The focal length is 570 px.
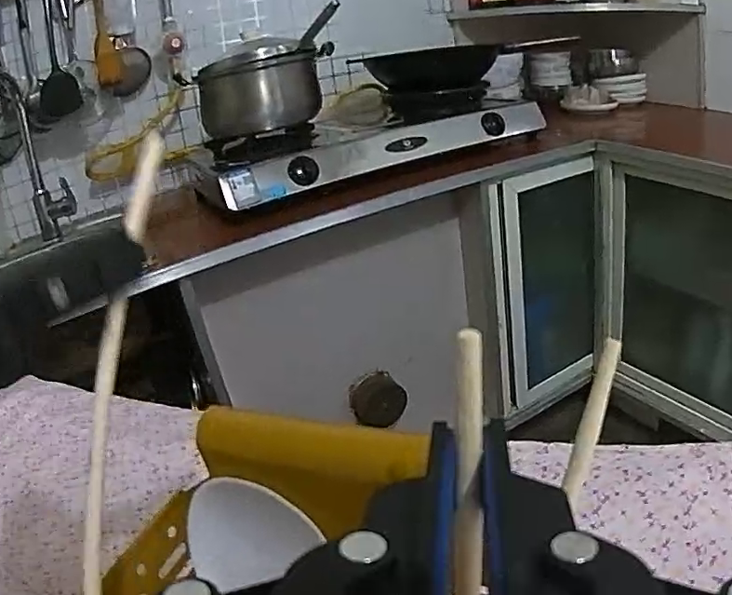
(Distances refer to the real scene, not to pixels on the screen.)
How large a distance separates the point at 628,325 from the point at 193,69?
1260 mm

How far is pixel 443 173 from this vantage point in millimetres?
1049

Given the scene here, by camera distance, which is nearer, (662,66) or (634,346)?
(634,346)

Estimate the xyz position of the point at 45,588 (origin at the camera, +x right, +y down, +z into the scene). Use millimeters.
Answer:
(-234, 199, 317)

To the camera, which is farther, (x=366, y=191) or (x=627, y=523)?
(x=366, y=191)

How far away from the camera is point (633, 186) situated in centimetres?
115.8

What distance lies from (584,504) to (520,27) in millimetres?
1626

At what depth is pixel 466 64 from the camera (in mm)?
1164

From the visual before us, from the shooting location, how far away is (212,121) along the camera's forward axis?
1.047 metres

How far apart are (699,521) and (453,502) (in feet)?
0.887

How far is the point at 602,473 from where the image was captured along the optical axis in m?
0.342

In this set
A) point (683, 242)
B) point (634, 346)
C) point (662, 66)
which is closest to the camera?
point (683, 242)

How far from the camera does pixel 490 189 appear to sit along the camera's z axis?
1.090m

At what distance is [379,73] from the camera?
121.0cm

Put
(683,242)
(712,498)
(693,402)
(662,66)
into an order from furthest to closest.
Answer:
(662,66), (693,402), (683,242), (712,498)

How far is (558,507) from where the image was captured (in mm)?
90

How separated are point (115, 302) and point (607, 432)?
4.771 ft

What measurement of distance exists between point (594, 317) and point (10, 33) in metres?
1.595

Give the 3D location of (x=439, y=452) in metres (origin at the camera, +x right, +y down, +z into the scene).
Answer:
(0.014, 0.030, 0.108)

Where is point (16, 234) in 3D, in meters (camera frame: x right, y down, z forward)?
(-0.864, -0.144, 1.204)

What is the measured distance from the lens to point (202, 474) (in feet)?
1.359

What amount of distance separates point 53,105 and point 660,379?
5.092ft

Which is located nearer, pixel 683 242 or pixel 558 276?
pixel 683 242
